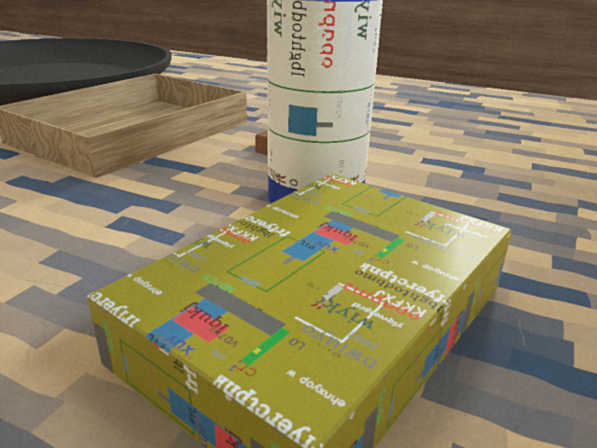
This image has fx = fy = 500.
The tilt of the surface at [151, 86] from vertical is 1°.
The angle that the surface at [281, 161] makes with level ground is 90°.
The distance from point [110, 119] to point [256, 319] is 12.1 inches.
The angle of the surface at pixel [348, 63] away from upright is 0°.
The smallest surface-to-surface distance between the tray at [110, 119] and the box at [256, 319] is 5.5 inches.
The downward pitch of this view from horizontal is 28°.
